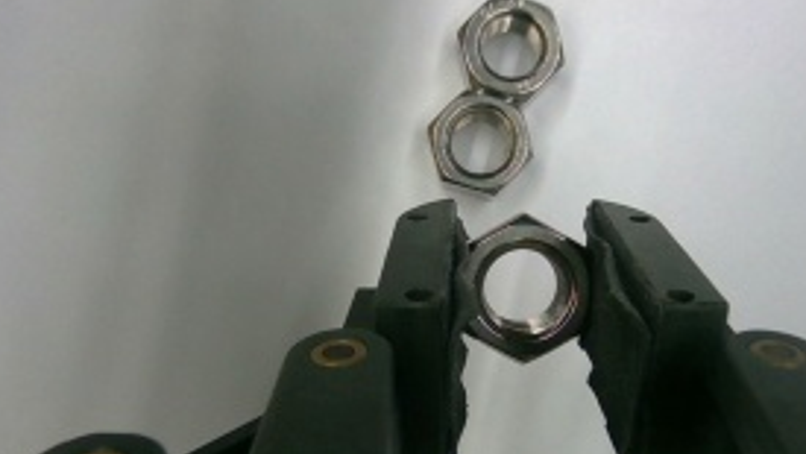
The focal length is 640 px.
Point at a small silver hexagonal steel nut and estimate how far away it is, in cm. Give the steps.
Location: (520, 338)
Edges: (495, 346), (553, 230)
Apparent size = sqrt((553 - 495)^2 + (346 - 230)^2) = 130 px
Physical size: about 2.1 cm
Depth = focal length * physical size / apparent size = 640 * 2.1 / 130 = 10.3 cm
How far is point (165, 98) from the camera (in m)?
0.140
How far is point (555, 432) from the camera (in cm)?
14.9
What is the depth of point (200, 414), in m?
0.144
